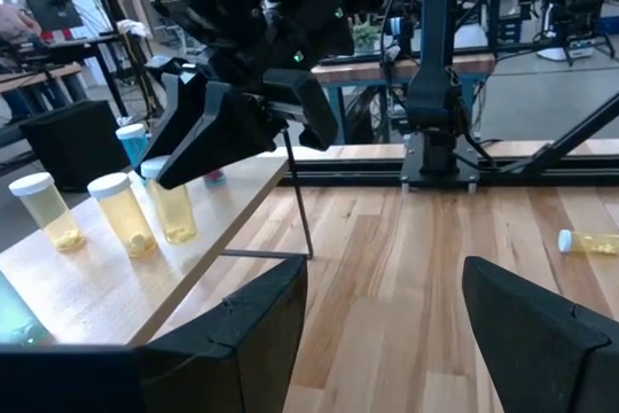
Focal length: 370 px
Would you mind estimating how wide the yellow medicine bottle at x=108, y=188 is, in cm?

Looks like 2.4 cm.

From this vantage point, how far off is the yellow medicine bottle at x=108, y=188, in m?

I'd estimate 0.263 m.

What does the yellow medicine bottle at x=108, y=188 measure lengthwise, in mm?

It measures roughly 65 mm.

